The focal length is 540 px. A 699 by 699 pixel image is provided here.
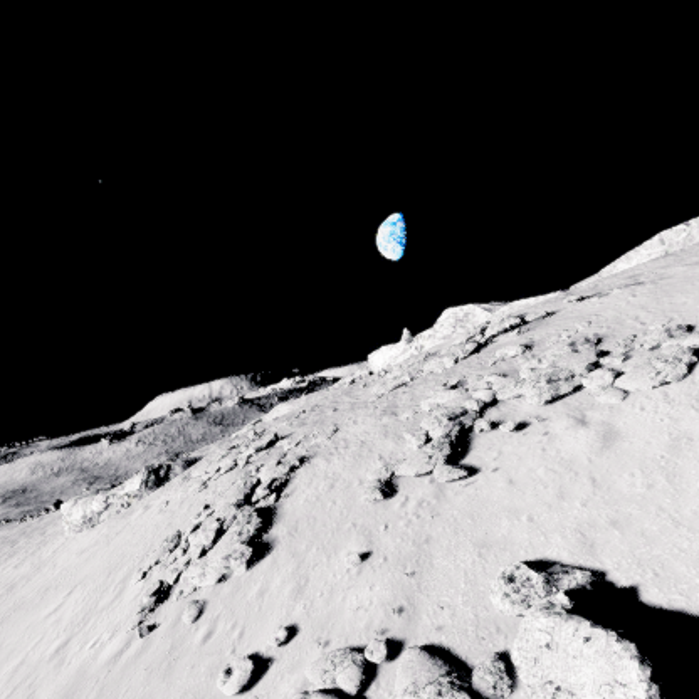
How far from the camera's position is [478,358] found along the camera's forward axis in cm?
2309

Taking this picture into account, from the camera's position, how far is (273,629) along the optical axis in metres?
13.1

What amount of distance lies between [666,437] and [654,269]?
12779mm

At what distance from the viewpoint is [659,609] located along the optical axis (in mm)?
9753

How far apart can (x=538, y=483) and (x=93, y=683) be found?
44.8 feet

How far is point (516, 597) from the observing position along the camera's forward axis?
10.7 metres

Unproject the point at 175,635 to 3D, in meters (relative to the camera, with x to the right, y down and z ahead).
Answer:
(-4.99, 8.15, 14.70)

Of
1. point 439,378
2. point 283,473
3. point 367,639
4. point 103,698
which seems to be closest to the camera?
point 367,639

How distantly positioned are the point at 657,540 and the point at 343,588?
677cm

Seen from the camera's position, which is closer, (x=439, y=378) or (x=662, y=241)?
(x=439, y=378)

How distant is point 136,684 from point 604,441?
533 inches

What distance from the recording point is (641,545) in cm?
1105

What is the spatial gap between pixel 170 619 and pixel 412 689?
29.9 feet

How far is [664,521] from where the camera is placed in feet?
37.1

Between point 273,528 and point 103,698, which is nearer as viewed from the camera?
point 103,698

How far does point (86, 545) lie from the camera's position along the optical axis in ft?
103

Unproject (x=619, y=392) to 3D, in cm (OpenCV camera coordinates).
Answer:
(717, 119, 1564)

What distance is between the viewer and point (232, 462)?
2763cm

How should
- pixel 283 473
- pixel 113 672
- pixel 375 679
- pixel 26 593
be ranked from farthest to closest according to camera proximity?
pixel 26 593 > pixel 283 473 > pixel 113 672 > pixel 375 679

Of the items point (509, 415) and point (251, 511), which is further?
point (251, 511)

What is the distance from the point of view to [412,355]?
117 feet

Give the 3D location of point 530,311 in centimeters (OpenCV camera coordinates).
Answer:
(866, -181, 2785)

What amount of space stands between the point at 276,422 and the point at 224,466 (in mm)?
8463
